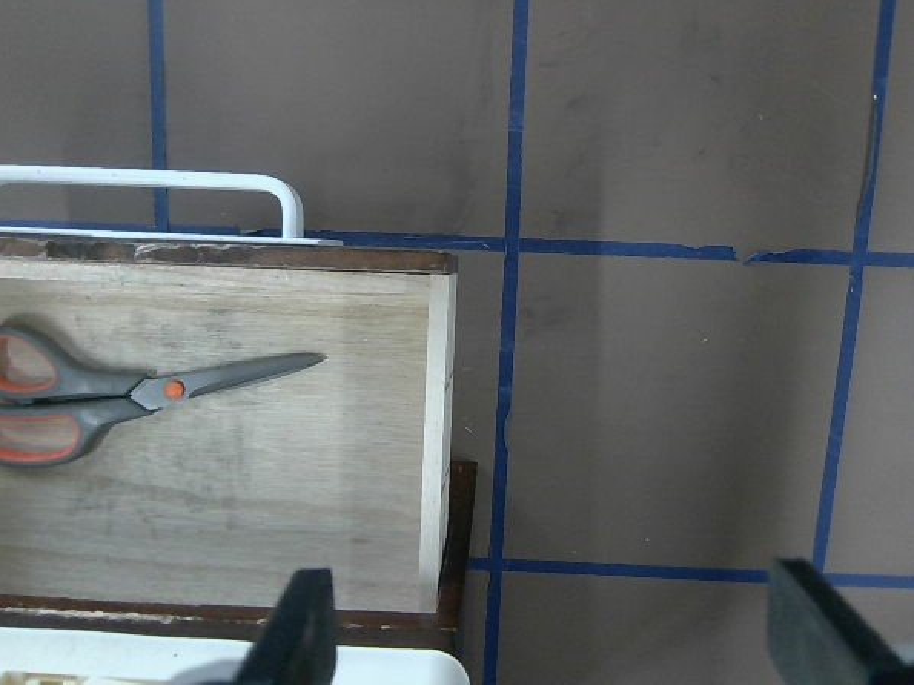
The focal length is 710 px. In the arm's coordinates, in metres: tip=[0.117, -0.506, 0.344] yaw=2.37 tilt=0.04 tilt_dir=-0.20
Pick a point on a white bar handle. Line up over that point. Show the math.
White bar handle: pixel (9, 174)
Going straight down, the gripper lands at: (528, 343)
Offset right in the picture ≈ -0.253 m
Offset up in the picture ≈ 0.111 m
Picture right, in the arm's axes = (cos(yaw), sin(yaw)) = (cos(2.37), sin(2.37)) = (-0.717, 0.697)
Picture up, in the arm's axes = (-sin(yaw), cos(yaw)) = (-0.697, -0.717)
Move = offset right × picture right + offset up × picture up = -0.253 × (-0.717, 0.697) + 0.111 × (-0.697, -0.717) = (0.104, -0.256) m
Goal = tip + move = (0.117, -0.506) + (0.104, -0.256) = (0.221, -0.762) m
Distance to move = √(0.104² + (-0.256)²) = 0.276 m
Already lined up (within 0.02 m)? 0.276 ≥ 0.02, so no
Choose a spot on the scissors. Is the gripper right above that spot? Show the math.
Scissors: pixel (68, 401)
Going straight down, the gripper lands at: (528, 343)
Offset right in the picture ≈ -0.245 m
Offset up in the picture ≈ -0.007 m
Picture right, in the arm's axes = (cos(yaw), sin(yaw)) = (cos(2.37), sin(2.37)) = (-0.717, 0.697)
Picture up, in the arm's axes = (-sin(yaw), cos(yaw)) = (-0.697, -0.717)
Move = offset right × picture right + offset up × picture up = -0.245 × (-0.717, 0.697) + (-0.007) × (-0.697, -0.717) = (0.181, -0.166) m
Goal = tip + move = (0.117, -0.506) + (0.181, -0.166) = (0.298, -0.672) m
Distance to move = √(0.181² + (-0.166)²) = 0.246 m
Lined up (within 0.02 m)? 0.246 ≥ 0.02, so no
